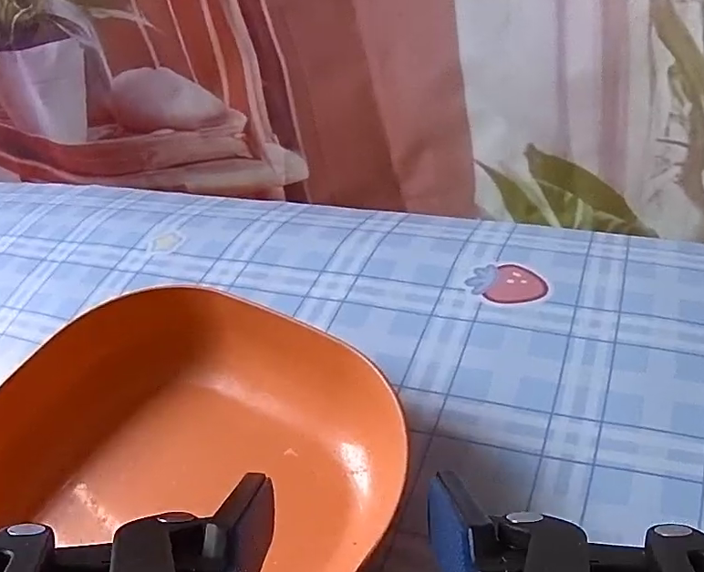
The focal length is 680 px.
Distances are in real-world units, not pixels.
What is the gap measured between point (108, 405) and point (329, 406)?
0.282ft

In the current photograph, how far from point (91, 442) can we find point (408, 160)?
24.9 centimetres

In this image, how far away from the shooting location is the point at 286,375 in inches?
8.83

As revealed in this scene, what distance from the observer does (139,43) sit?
1.336 feet

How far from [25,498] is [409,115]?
0.279 metres

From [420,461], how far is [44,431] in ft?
0.438

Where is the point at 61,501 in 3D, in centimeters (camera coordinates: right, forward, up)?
(-10.4, 21.8, -7.5)

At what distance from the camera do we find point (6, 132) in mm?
527

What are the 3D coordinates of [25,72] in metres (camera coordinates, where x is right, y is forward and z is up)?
(-0.248, 0.459, 0.166)

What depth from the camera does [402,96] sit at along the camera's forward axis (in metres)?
0.369

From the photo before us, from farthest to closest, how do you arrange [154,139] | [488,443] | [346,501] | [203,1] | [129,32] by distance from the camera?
[154,139] > [129,32] > [203,1] > [488,443] > [346,501]

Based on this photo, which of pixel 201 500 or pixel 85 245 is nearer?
pixel 201 500

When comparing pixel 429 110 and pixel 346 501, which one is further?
pixel 429 110

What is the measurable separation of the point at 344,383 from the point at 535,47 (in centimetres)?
20.4

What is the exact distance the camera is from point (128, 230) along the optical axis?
338 millimetres

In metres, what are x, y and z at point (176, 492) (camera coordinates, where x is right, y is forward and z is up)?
(-0.058, 0.214, -0.068)

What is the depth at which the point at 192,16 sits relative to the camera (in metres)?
0.378

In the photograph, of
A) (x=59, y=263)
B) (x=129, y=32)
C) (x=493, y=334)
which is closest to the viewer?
(x=493, y=334)

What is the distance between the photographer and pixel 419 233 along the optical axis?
30.1 cm

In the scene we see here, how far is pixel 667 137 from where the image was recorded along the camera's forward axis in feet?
1.028

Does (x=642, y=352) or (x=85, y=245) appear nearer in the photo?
(x=642, y=352)

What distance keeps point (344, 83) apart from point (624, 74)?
0.515 ft

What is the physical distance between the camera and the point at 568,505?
0.607ft
